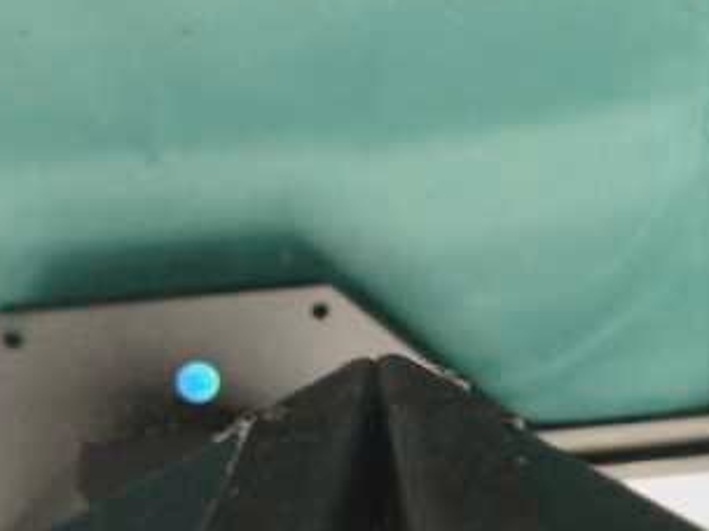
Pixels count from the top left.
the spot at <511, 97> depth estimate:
14.3 inches
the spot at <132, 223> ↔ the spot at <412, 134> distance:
2.8 inches
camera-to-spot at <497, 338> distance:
15.2 inches
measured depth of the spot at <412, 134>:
14.3 inches
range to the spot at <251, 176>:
14.3 inches
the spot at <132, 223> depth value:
14.4 inches
